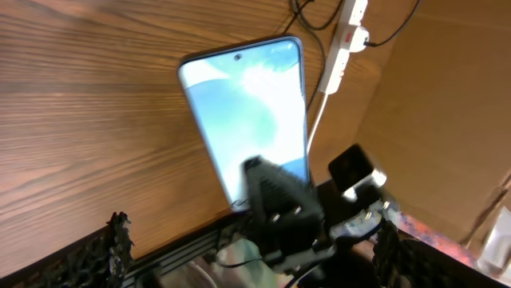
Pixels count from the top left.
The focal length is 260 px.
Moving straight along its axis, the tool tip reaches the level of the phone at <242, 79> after 0.09m.
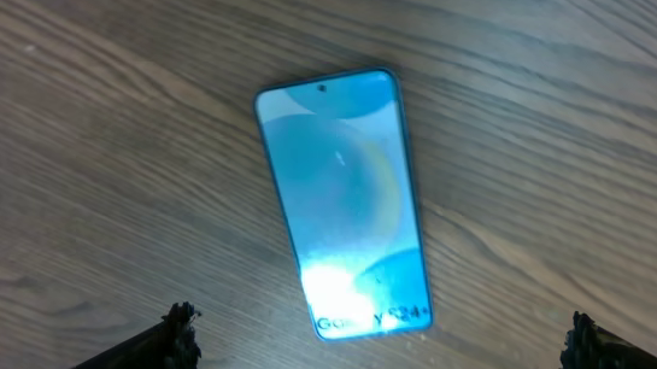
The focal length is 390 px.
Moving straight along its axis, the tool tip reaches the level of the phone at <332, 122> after 0.13m.
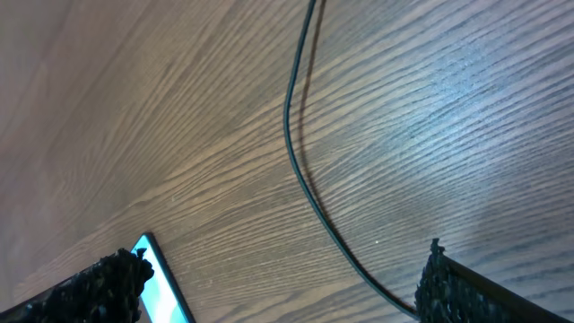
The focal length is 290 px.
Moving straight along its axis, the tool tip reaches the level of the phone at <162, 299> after 0.18m.
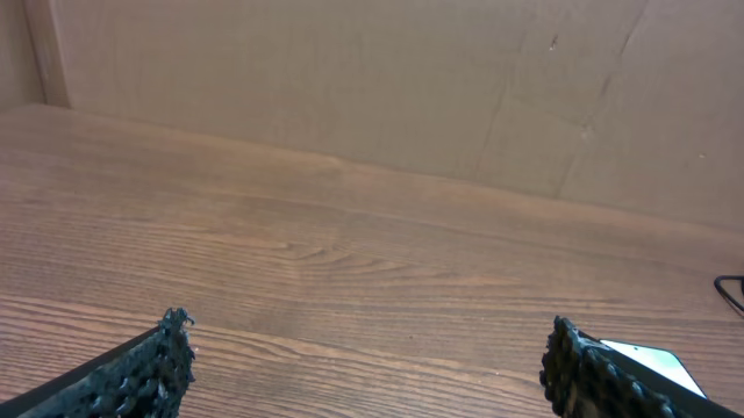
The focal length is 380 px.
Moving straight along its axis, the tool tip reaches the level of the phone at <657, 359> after 0.17m.
